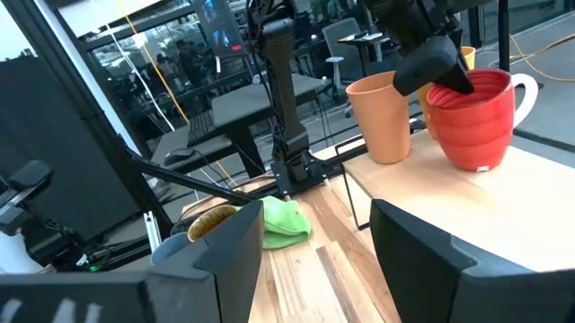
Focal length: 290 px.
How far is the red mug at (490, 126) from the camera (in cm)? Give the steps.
Physical size ≈ 11.4 cm
Edge pixels: (475, 70), (500, 160)
Size in pixels = √((500 - 475)² + (160 - 70)²) = 93 px
Distance = focal length × physical size / size in pixels = 290 × 11.4 / 93 = 35.5 cm
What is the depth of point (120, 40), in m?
3.693
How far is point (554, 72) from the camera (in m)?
3.049
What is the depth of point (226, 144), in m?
1.279
